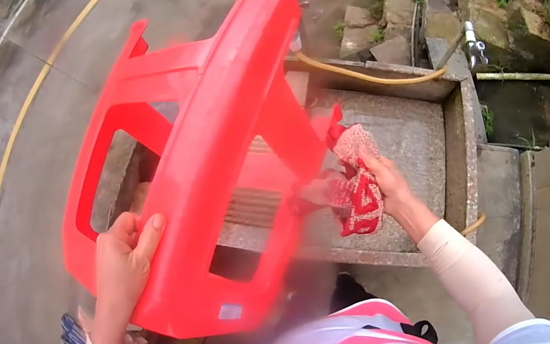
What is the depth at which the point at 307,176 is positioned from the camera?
0.473 m

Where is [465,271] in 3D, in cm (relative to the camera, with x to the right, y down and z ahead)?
(25.7, 14.5, 32.8)

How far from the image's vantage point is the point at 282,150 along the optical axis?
1.370 feet

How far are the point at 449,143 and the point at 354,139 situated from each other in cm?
62.9

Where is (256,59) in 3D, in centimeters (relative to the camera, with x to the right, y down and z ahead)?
(-2.5, -13.5, 33.6)

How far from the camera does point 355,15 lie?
2.086 meters

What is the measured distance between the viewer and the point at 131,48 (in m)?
0.453

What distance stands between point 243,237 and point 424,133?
69.8cm

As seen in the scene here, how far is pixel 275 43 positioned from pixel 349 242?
63.7cm

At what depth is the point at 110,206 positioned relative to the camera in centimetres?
77.7

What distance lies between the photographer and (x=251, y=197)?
2.699ft

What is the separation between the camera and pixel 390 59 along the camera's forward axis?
1.789 meters

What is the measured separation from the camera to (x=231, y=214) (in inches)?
31.05

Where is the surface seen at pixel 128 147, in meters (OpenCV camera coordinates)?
(-0.440, -0.067, 0.799)

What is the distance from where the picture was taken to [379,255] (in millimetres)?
696
